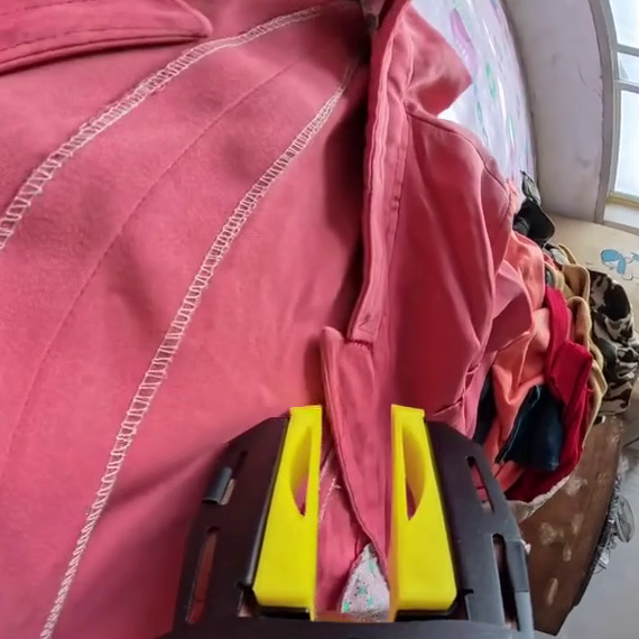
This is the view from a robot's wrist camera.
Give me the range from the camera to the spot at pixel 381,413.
I'd say 23.3 cm.
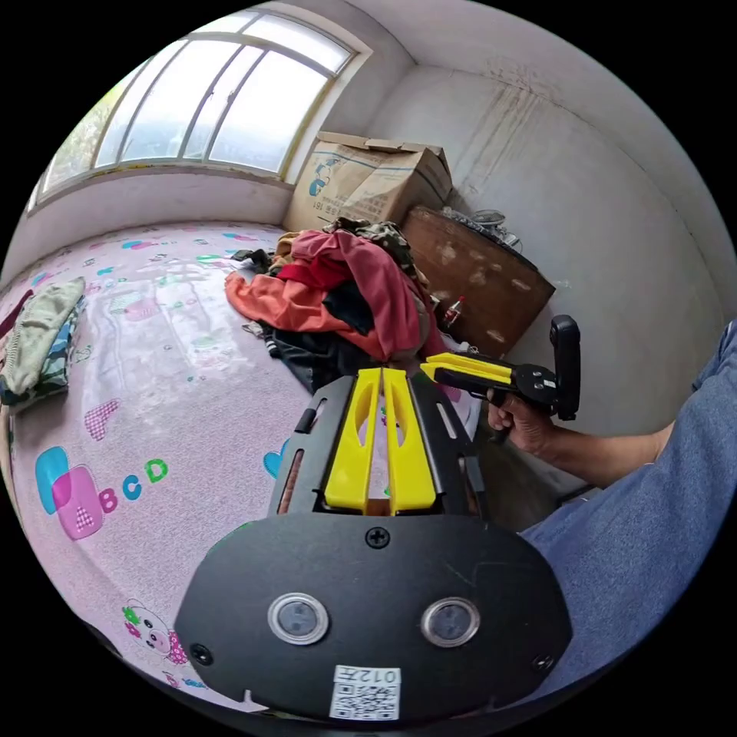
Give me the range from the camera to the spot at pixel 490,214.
I'd say 104.3 cm.
